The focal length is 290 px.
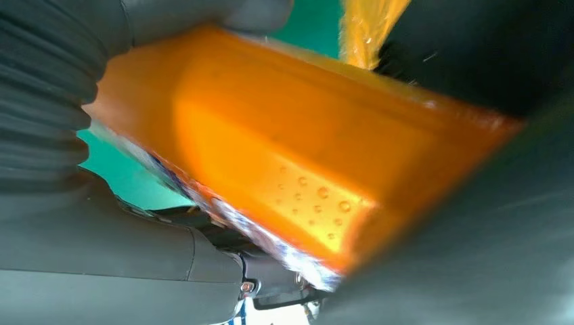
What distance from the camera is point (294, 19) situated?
0.23m

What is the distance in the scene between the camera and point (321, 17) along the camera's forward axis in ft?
0.78

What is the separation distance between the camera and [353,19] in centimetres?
24.2

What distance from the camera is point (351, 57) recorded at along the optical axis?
0.28m
